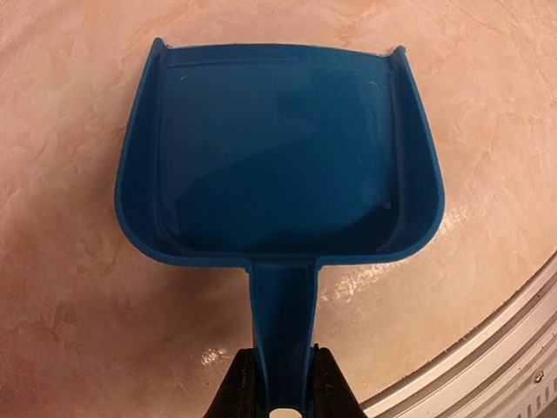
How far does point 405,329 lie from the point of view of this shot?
around 14 cm

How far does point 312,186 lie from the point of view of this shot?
around 12 cm

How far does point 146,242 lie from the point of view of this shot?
around 9 cm

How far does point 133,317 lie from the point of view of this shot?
around 14 cm

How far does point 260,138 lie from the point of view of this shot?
around 13 cm

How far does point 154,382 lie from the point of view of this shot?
around 13 cm

